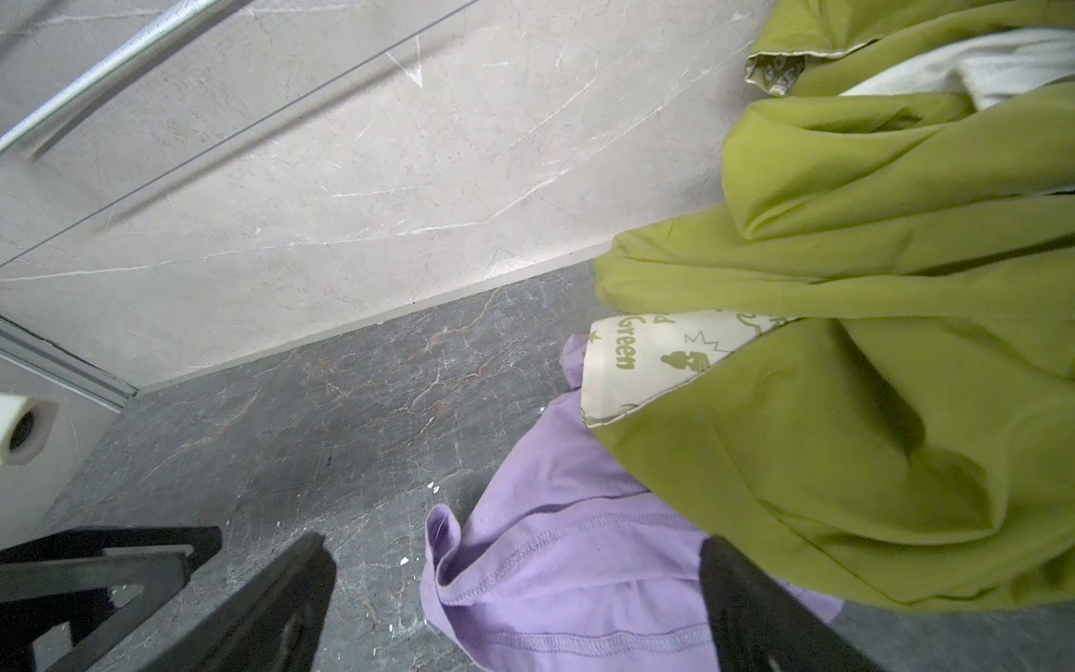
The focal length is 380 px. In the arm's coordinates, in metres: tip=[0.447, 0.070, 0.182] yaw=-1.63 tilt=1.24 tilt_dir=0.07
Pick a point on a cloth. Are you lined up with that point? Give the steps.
Cloth: at (561, 584)
Going straight down, the gripper lands at: (617, 636)
Error right in the picture ≈ -0.027 m
Error up in the picture ≈ 0.024 m
Picture right, in the arm's axes = (cos(yaw), sin(yaw)) = (cos(-1.63), sin(-1.63)) = (-0.059, -0.998)
Picture up, in the arm's axes = (-sin(yaw), cos(yaw)) = (0.998, -0.059)
Move = error right × picture right + error up × picture up = -0.027 × (-0.059, -0.998) + 0.024 × (0.998, -0.059) = (0.026, 0.026) m
Goal = tip + move = (0.447, 0.070) + (0.026, 0.026) = (0.473, 0.096) m
Length of the move = √(0.026² + 0.026²) = 0.037 m
Lined up (within 0.02 m)? 0.037 ≥ 0.02, so no
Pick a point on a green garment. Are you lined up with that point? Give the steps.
Green garment: at (871, 444)
Going straight down, the gripper lands at: (617, 636)
Error right in the picture ≈ 0.132 m
Error up in the picture ≈ 0.052 m
Picture right, in the arm's axes = (cos(yaw), sin(yaw)) = (cos(-1.63), sin(-1.63)) = (-0.059, -0.998)
Picture up, in the arm's axes = (-sin(yaw), cos(yaw)) = (0.998, -0.059)
Move = error right × picture right + error up × picture up = 0.132 × (-0.059, -0.998) + 0.052 × (0.998, -0.059) = (0.044, -0.135) m
Goal = tip + move = (0.447, 0.070) + (0.044, -0.135) = (0.491, -0.065) m
Length of the move = √(0.044² + (-0.135)²) = 0.142 m
Lined up (within 0.02 m)? 0.142 ≥ 0.02, so no
